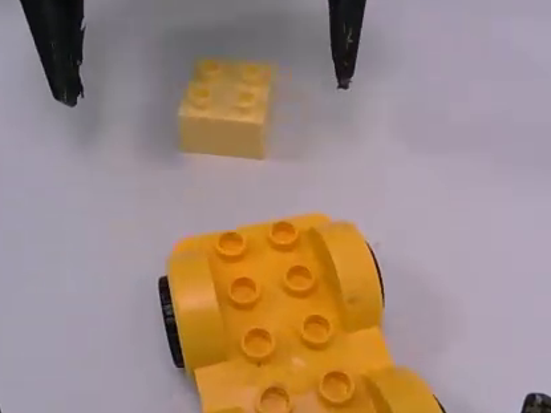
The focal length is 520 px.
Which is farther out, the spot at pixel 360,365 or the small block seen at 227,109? small block seen at 227,109
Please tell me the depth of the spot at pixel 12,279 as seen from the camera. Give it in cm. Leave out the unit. 16.9
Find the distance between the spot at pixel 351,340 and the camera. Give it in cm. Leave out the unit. 13.9
